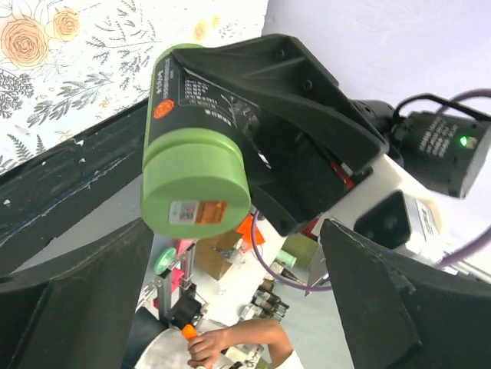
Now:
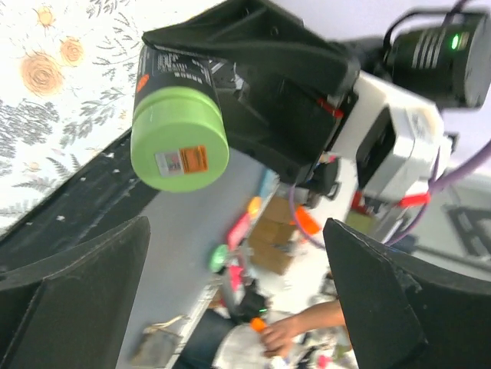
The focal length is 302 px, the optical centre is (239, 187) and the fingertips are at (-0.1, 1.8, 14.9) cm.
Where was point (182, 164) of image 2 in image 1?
[196, 215]
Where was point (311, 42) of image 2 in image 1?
[346, 112]
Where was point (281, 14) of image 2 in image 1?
[320, 71]
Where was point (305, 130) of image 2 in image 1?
[310, 187]
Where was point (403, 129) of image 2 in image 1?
[416, 223]
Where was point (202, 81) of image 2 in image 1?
[231, 123]
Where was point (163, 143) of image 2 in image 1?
[185, 193]
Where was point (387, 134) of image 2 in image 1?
[398, 222]
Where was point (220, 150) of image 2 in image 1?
[241, 207]
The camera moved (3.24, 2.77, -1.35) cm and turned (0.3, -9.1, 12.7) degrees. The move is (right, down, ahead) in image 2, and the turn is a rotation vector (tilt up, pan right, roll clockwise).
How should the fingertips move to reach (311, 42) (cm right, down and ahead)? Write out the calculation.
In image 1: (346, 112)
Lens distortion: small
With the camera's turn undone = (346, 112) rotated by (-0.3, 9.1, -12.7) degrees = (382, 80)
Disparity in x = 382 − 311 = 71 px
Pixels from centre = 382 − 239 = 143 px
Depth = (focal length × move right − pixels from centre × move ahead) / disparity = (302 × 3.24 − 143 × (-1.35)) / 71 = (978.48 − (-193.05)) / 71 = 1171.53 / 71 = 16.5 cm
Right of the camera = (x − centre x) × depth / focal length = (311 − 239) × 16.5 / 302 = 3.9 cm
Down from the camera = (y − centre y) × depth / focal length = (42 − 187) × 16.5 / 302 = -7.9 cm
From the fingertips = (right, down, depth) − fingertips = (3.9, -7.9, 16.5) − (-0.1, 1.8, 14.9) = (4.0, -9.7, 1.6) cm
Is that point where the fingertips would close? no
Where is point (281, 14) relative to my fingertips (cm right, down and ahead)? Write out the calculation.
In image 1: (320, 71)
Lens distortion: small
With the camera's turn undone = (320, 71) rotated by (-0.3, 9.1, -12.7) degrees = (344, 46)
Disparity in x = 344 − 281 = 63 px
Pixels from centre = 344 − 239 = 105 px
Depth = (focal length × move right − pixels from centre × move ahead) / disparity = (302 × 3.24 − 105 × (-1.35)) / 63 = (978.48 − (-141.75)) / 63 = 1120.23 / 63 = 17.8 cm
Right of the camera = (x − centre x) × depth / focal length = (281 − 239) × 17.8 / 302 = 2.5 cm
Down from the camera = (y − centre y) × depth / focal length = (14 − 187) × 17.8 / 302 = -10.2 cm
From the fingertips = (right, down, depth) − fingertips = (2.5, -10.2, 17.8) − (-0.1, 1.8, 14.9) = (2.6, -12.0, 2.9) cm
Is that point where the fingertips would close? no
